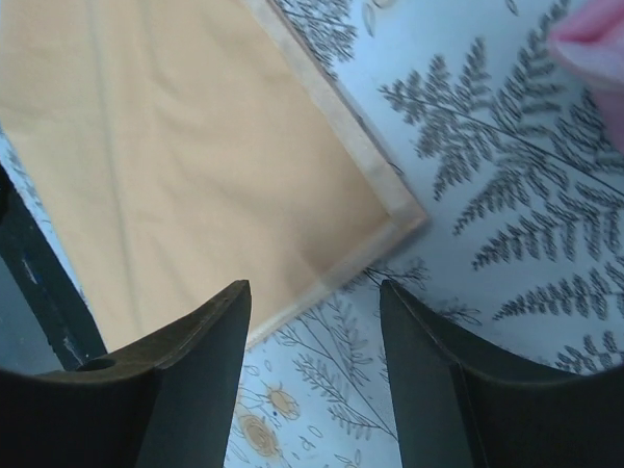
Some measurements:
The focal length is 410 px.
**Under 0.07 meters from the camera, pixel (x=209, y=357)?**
Nope.

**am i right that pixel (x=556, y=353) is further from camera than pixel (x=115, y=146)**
Nope.

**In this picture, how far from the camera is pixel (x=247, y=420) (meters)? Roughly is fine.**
0.24 meters.

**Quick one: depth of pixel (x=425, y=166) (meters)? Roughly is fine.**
0.13 meters.

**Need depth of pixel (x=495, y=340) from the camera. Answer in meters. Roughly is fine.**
0.13 meters.

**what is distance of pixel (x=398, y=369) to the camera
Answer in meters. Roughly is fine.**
0.11 meters.

